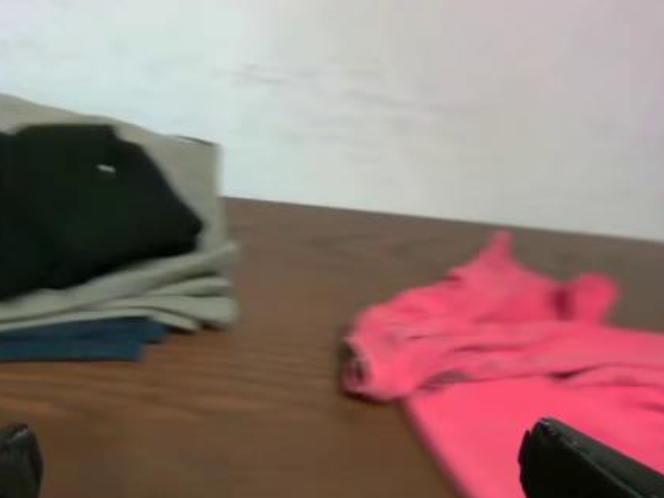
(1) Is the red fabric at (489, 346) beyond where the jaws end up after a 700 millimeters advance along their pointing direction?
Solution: no
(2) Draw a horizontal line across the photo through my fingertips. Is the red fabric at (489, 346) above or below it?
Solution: above
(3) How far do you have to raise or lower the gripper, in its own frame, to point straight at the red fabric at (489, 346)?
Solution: 178 millimeters down
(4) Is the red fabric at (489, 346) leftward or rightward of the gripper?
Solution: right
